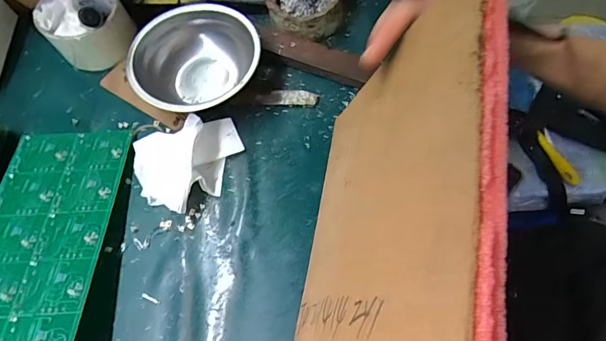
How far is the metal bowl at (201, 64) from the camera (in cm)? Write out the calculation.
Opposite edges: (126, 58), (260, 58)
True size ≈ 13.6 cm
Size in pixels = 260 − 126 = 134 px
Focal length ≈ 410 px
Depth = focal length × true size / size in pixels = 410 × 13.6 / 134 = 41.6 cm
